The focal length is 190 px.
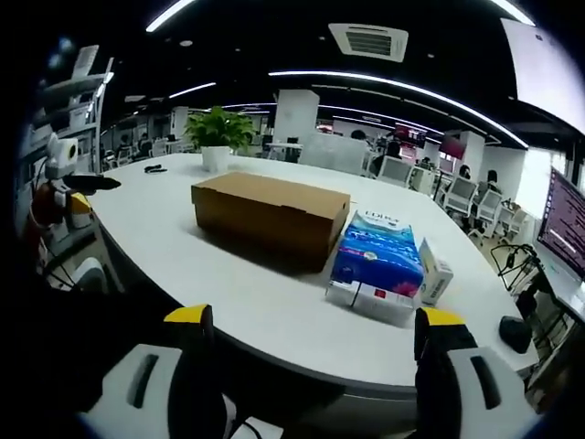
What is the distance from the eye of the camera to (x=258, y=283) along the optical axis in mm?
310

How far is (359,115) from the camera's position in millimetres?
4746

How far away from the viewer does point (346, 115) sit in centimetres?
482.0

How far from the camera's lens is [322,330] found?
25.3 centimetres

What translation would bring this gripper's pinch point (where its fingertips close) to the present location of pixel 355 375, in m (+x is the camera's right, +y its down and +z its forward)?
(0.053, 0.146, 0.061)

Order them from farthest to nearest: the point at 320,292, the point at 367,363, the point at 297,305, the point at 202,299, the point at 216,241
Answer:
the point at 216,241 → the point at 320,292 → the point at 297,305 → the point at 202,299 → the point at 367,363

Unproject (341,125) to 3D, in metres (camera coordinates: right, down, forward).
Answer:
(1.014, -2.784, 4.954)

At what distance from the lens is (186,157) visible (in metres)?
1.006

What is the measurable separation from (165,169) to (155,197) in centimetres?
33.6

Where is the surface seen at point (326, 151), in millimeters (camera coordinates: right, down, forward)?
(156, -535, 1364)

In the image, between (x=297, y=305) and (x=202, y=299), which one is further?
(x=297, y=305)

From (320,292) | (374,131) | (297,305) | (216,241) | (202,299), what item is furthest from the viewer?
(374,131)

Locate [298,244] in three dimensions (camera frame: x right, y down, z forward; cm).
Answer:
(-1.4, 4.1, 36.0)

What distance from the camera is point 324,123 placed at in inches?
198.36

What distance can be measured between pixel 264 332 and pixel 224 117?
0.895m

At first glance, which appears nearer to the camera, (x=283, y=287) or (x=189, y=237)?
(x=283, y=287)

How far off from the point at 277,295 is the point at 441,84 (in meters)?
3.644

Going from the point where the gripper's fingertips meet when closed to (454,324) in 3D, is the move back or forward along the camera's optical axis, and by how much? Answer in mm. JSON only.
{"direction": "back", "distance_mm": 61}

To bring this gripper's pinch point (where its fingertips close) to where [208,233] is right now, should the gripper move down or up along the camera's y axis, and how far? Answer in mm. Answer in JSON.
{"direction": "up", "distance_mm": 32}

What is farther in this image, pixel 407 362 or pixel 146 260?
pixel 146 260

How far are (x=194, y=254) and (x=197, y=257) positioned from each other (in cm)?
1.1

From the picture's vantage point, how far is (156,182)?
1.844 feet

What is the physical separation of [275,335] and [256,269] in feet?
0.461

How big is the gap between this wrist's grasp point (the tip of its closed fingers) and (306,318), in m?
0.167

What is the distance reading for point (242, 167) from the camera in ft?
3.305

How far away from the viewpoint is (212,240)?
375 millimetres

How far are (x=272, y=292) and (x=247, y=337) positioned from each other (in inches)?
3.85
